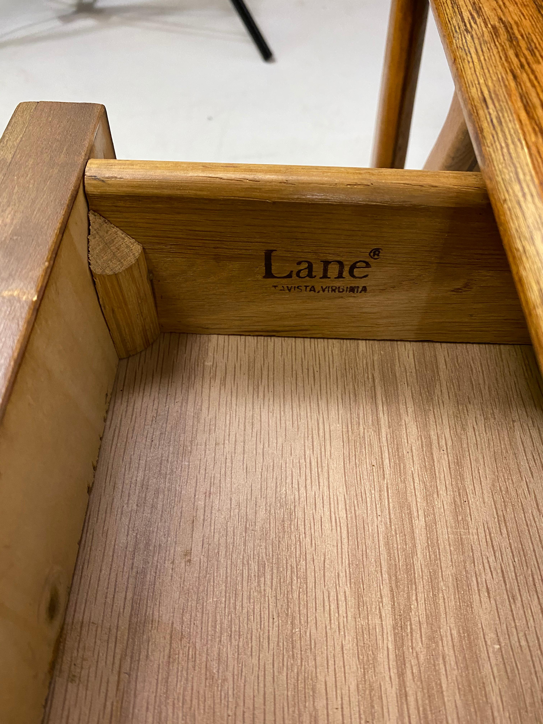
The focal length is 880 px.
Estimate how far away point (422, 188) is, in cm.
33.6
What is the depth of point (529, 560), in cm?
34.8
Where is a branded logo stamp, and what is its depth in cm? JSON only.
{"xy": [321, 274], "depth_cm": 37.2}
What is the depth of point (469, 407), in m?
0.384
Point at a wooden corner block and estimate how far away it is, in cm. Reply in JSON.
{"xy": [122, 287], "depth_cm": 36.2}
